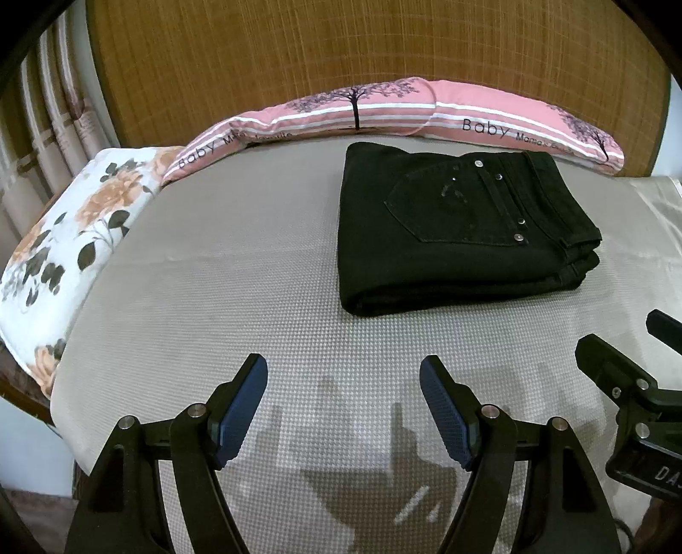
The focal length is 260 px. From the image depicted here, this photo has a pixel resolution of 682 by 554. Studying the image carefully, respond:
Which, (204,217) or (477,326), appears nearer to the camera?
(477,326)

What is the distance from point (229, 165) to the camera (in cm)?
43.2

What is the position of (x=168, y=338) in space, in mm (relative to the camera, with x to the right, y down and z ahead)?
(-174, 49, 216)

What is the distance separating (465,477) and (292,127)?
537 millimetres

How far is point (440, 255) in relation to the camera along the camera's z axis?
0.647 feet

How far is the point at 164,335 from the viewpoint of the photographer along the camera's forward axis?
21.8 cm

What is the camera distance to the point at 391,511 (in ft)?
0.394

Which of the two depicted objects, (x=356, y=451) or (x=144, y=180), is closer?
(x=356, y=451)

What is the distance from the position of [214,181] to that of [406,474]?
0.492 m

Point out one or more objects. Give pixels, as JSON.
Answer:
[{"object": "floral pillow", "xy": [72, 238]}, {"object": "woven headboard", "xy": [341, 51]}]

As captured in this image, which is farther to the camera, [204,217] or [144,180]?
[144,180]

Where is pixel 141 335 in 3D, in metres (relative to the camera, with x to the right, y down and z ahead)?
(-0.219, 0.051, 0.221)

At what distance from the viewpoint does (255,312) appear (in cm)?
22.5

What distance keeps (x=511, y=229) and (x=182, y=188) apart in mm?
536

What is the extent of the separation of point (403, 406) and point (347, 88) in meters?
0.534

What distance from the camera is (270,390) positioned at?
18.1cm

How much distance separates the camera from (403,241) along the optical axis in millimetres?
218

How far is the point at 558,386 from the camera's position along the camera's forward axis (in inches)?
5.81
